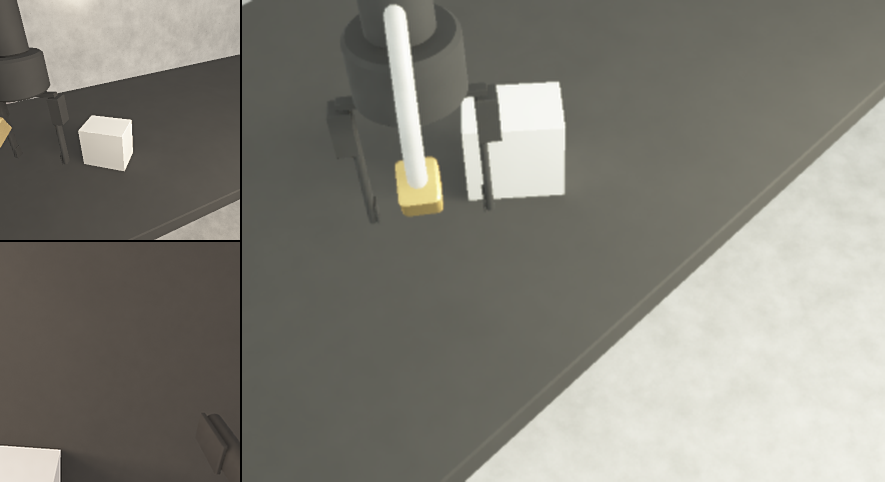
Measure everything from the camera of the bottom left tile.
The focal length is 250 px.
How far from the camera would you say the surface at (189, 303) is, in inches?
Roughly 6.5 inches.
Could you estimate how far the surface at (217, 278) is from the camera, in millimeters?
Close to 160 millimeters.
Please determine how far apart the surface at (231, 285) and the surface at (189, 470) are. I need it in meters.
Around 0.153 meters.
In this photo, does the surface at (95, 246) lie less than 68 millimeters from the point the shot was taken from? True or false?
false
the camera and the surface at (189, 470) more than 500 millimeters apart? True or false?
false
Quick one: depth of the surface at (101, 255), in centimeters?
Close to 15.0 centimeters.
